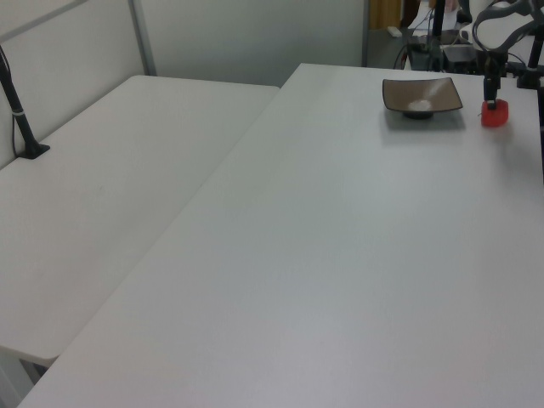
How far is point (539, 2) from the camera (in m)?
1.01
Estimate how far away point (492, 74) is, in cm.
130.7
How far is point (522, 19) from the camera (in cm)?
105.4
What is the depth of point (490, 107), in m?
1.36
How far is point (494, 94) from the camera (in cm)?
130.7
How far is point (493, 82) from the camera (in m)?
1.29
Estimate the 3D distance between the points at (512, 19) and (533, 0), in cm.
5.6
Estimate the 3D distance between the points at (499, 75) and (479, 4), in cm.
20.8
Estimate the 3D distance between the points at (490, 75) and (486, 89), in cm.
4.0
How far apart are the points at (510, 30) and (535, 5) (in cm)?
7.2
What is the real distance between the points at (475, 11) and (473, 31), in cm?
5.9
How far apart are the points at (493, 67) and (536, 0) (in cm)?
28.8
